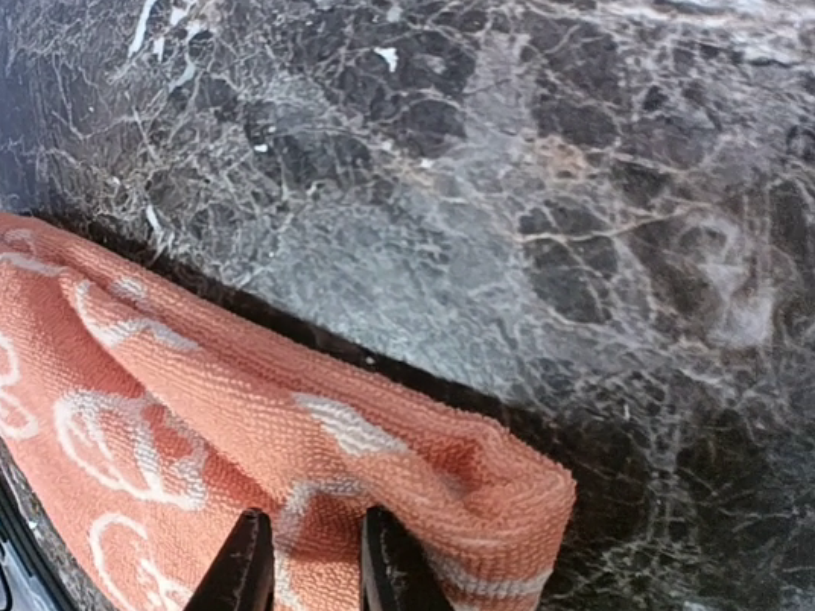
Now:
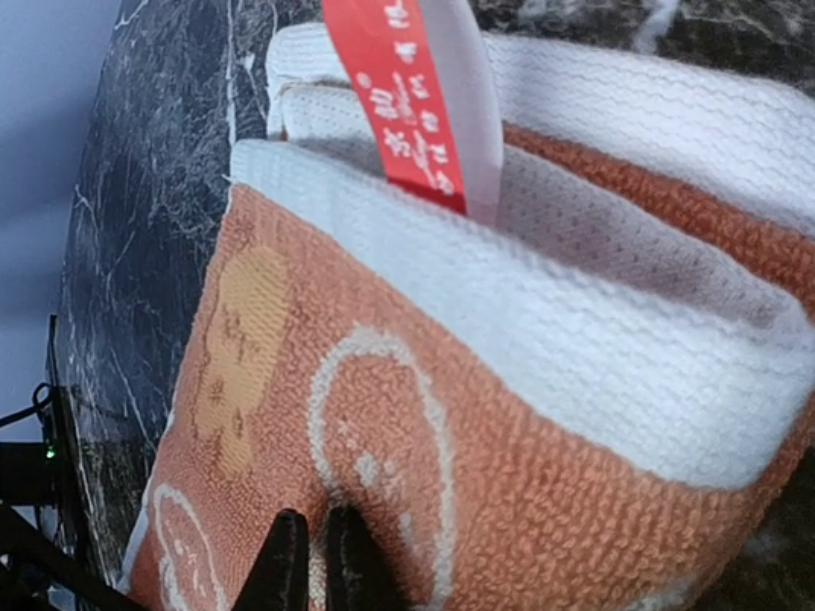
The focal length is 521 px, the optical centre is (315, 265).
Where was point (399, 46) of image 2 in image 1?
out of view
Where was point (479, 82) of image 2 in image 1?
out of view
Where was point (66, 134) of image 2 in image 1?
out of view
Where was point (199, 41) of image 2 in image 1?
out of view
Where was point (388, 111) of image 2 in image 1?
out of view
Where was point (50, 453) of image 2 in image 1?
out of view
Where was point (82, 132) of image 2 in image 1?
out of view
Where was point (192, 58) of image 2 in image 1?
out of view
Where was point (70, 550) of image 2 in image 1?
out of view
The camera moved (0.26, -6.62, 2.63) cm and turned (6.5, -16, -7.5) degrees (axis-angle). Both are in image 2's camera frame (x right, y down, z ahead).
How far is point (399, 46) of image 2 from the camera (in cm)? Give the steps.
In image 1: out of view, so can't triangulate
Depth ≈ 6.2 cm
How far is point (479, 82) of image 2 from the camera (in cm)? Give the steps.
In image 1: out of view, so can't triangulate
Depth ≈ 6.4 cm
